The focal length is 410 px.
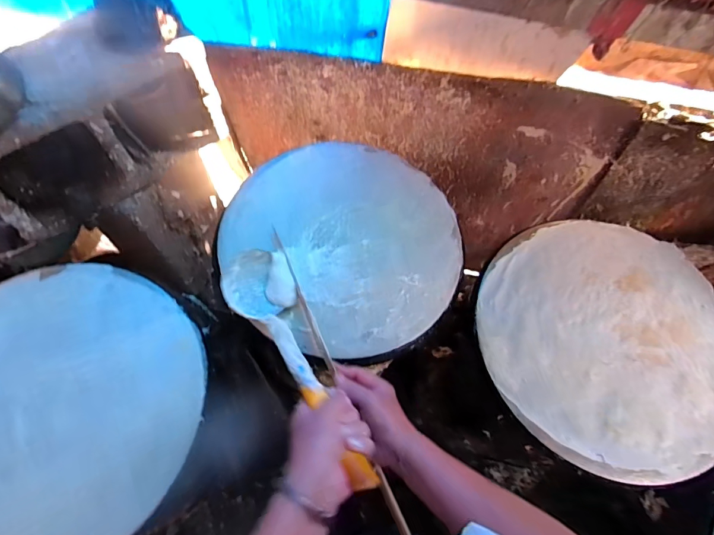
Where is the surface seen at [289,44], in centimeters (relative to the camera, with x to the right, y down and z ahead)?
(-13.1, -42.8, 77.9)

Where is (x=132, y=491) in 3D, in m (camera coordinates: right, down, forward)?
(-0.260, 0.260, 0.462)

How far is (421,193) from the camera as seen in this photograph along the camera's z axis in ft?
2.250

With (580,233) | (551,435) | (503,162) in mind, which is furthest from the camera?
(503,162)

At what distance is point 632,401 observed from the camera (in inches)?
22.09

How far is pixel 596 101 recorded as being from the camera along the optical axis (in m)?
0.729

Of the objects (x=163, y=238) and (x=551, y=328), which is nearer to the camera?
(x=551, y=328)

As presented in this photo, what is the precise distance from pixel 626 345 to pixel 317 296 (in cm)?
44.4

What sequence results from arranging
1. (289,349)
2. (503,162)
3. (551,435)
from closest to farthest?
(289,349), (551,435), (503,162)

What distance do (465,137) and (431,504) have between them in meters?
0.688

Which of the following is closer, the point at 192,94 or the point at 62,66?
the point at 62,66

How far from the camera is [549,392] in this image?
564mm

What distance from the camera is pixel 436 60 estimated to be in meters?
0.744

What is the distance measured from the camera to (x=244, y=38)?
0.793 m

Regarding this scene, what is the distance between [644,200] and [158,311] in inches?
38.04

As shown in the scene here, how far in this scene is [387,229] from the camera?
641 mm

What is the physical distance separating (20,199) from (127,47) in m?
0.272

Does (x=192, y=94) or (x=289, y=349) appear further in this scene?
(x=192, y=94)

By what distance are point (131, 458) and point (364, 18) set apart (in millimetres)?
762

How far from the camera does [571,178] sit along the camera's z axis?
2.945 feet

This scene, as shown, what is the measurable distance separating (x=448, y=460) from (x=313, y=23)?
72.9cm

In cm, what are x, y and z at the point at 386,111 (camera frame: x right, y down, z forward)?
(6.0, -32.2, 84.6)

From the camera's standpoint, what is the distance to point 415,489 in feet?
1.473
